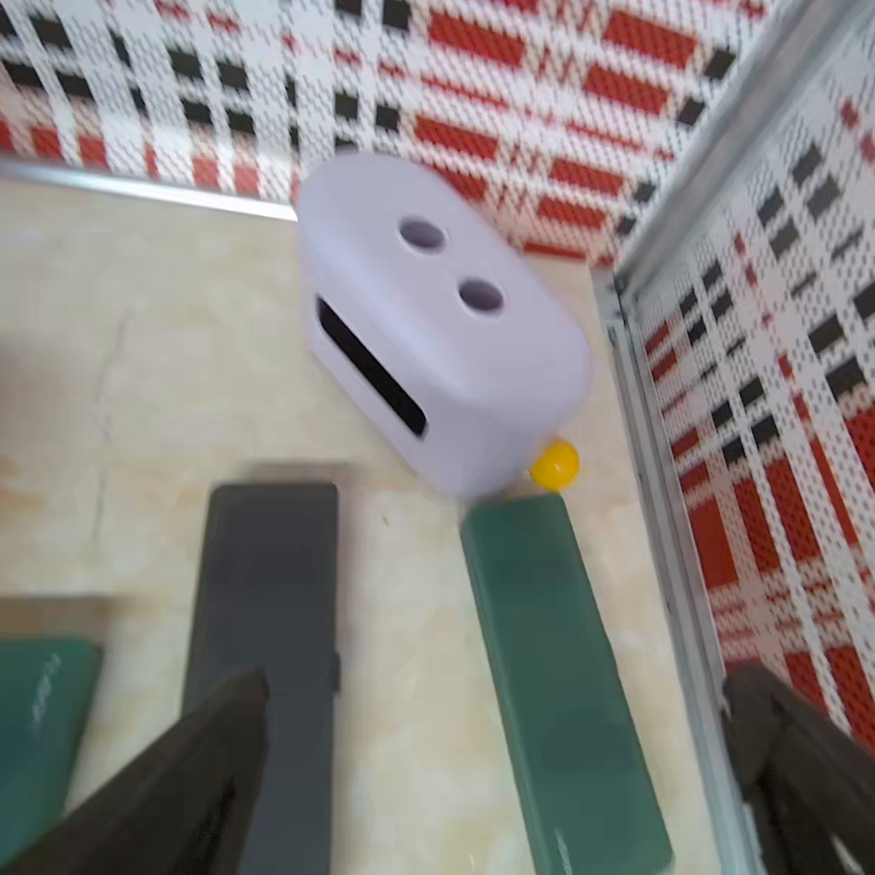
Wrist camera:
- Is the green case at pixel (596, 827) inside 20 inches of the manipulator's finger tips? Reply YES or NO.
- YES
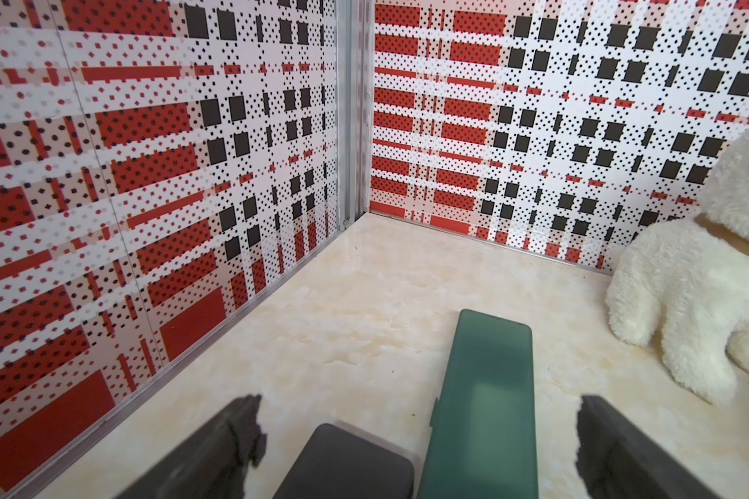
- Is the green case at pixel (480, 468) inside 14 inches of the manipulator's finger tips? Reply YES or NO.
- YES
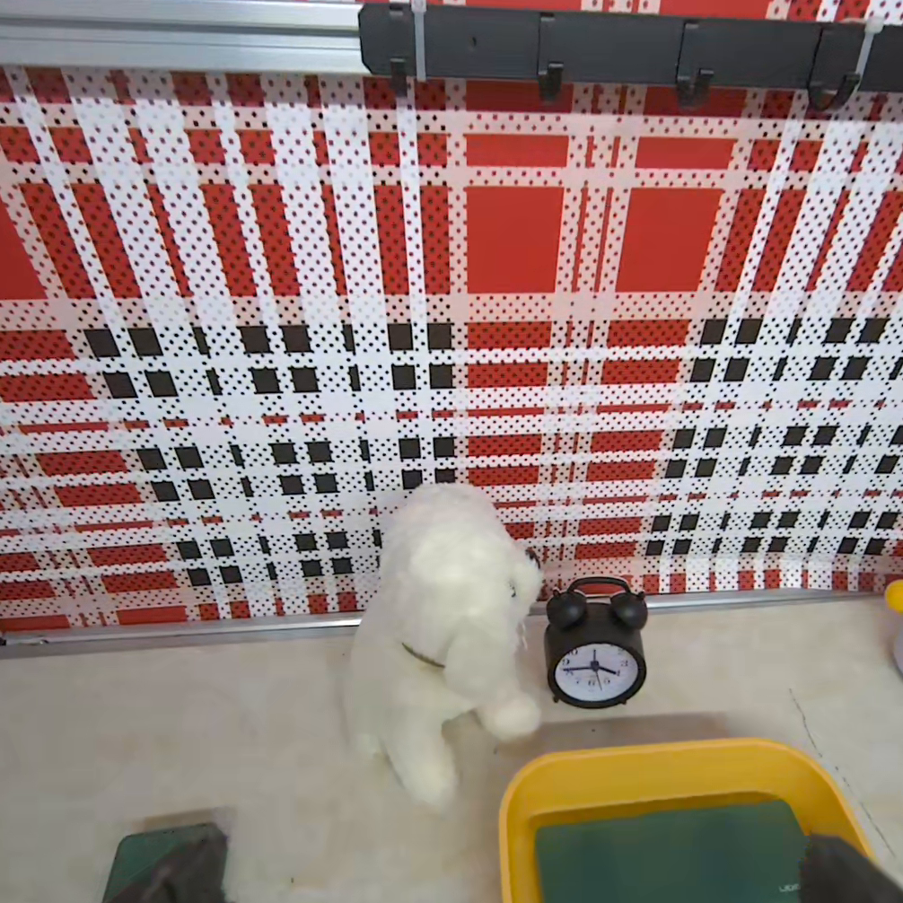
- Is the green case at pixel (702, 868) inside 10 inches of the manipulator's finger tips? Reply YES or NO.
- NO
